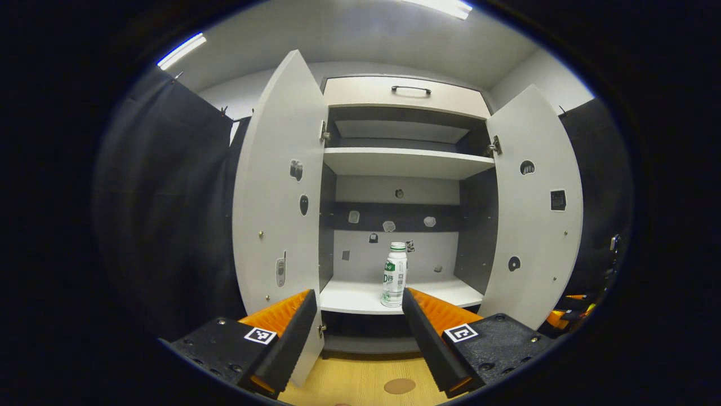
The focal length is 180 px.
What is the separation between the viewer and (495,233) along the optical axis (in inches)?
15.12

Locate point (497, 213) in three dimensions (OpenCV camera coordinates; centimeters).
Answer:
(37.2, 2.1, 38.1)

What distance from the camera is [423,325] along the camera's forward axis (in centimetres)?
8.2

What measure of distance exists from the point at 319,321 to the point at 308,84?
1.999ft

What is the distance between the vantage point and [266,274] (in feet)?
0.612

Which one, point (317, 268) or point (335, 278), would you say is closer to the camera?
point (317, 268)

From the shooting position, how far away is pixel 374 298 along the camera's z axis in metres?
0.472

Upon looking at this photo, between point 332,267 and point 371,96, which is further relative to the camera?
point 332,267

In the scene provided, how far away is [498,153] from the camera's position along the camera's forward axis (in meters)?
0.348

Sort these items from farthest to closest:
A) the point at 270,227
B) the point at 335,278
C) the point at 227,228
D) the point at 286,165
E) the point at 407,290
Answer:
the point at 227,228 > the point at 335,278 > the point at 286,165 > the point at 270,227 > the point at 407,290

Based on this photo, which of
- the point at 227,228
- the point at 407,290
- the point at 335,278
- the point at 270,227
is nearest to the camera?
the point at 407,290

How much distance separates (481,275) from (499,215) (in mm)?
225

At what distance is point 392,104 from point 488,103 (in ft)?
1.094

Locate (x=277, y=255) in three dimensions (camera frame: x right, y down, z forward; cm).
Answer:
(-11.1, 7.6, 22.0)

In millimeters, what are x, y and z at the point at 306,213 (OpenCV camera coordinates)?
(-98, 16, 324)

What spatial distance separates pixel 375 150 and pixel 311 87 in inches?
9.05

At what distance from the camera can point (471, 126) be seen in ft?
1.472

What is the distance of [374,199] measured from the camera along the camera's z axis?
0.678 meters

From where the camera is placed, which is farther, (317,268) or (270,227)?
(317,268)

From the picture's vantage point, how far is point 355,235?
671 millimetres

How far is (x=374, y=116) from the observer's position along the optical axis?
0.491m

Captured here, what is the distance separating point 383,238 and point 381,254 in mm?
73

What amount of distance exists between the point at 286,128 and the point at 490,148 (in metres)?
0.487
